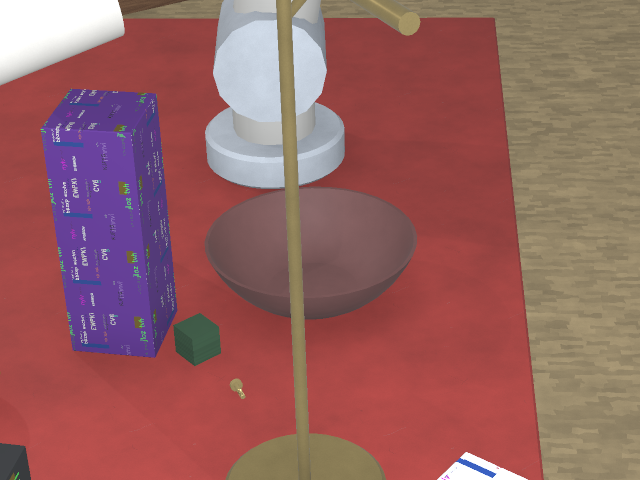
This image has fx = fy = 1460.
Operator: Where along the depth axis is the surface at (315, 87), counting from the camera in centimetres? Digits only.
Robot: 137
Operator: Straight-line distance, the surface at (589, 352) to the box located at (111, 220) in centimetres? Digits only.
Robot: 132
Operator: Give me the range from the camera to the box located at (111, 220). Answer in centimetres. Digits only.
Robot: 112
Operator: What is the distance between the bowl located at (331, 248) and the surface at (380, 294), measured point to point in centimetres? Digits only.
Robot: 11
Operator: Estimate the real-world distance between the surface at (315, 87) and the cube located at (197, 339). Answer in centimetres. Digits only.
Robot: 32
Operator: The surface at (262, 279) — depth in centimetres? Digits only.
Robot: 127
